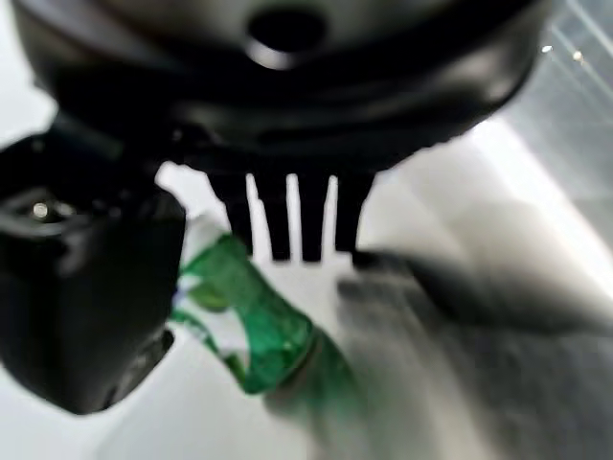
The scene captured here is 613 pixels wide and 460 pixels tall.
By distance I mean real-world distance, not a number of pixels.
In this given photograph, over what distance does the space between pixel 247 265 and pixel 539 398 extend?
0.365ft

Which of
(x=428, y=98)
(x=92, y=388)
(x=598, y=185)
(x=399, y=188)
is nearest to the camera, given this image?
(x=428, y=98)

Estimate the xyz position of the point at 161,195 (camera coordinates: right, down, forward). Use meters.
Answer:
(-0.032, -0.010, 0.064)

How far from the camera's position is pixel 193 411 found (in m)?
0.12

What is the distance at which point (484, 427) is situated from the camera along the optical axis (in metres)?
0.09

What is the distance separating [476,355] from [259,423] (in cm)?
8.1

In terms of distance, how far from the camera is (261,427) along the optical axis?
10.7 cm

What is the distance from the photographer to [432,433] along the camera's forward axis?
8.7 centimetres

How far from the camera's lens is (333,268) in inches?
5.13

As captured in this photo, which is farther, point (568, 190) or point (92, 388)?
point (568, 190)

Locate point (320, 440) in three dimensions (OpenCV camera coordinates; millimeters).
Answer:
(5, 67, 96)

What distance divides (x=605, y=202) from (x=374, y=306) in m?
0.09

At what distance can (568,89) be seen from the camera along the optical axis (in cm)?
12.6

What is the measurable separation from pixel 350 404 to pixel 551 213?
10.0 centimetres

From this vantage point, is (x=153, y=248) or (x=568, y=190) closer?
(x=153, y=248)

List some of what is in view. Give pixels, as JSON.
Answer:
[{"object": "green can", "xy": [251, 331]}]

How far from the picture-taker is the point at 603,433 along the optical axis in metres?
0.08

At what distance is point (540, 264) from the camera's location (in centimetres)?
9.9
